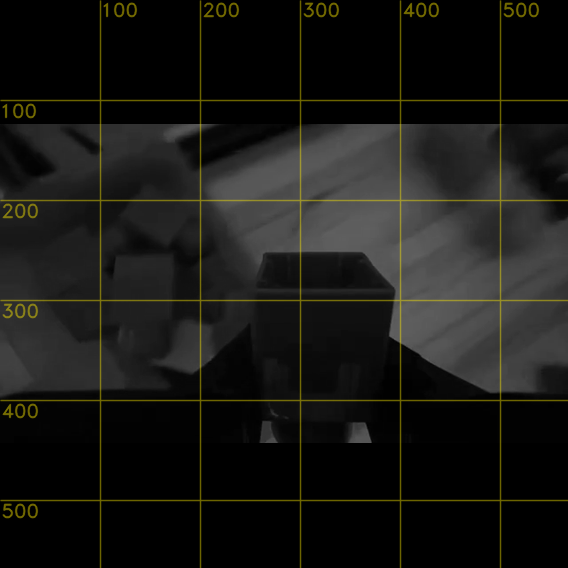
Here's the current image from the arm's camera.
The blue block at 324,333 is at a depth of three inches.
